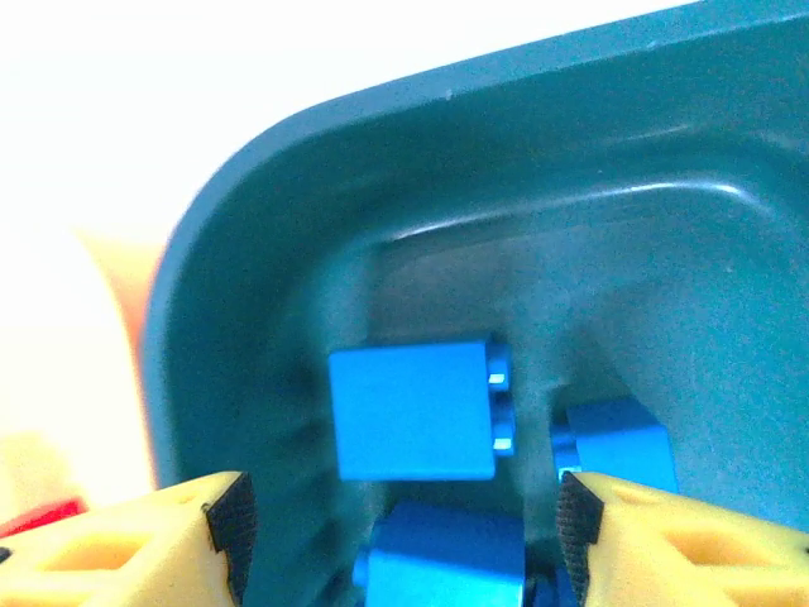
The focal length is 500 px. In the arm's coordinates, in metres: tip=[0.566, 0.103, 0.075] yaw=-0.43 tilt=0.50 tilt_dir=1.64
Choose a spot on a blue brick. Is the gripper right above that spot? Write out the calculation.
Blue brick: at (445, 557)
Where the gripper would land: (434, 455)
Offset right in the picture ~ 0.001 m
Offset up in the picture ~ -0.026 m
Picture right, in the arm's axes = (cos(yaw), sin(yaw)) = (cos(-0.43), sin(-0.43)) = (0.909, -0.417)
Picture up, in the arm's axes = (-sin(yaw), cos(yaw)) = (0.417, 0.909)
Move = offset right * picture right + offset up * picture up = 0.001 * (0.909, -0.417) + (-0.026) * (0.417, 0.909) = (-0.010, -0.024) m
Goal = tip + move = (0.566, 0.103) + (-0.010, -0.024) = (0.556, 0.079) m
Length of the move = sqrt((-0.010)**2 + (-0.024)**2) = 0.026 m
Lined up (within 0.02 m)? 0.026 >= 0.02, so no
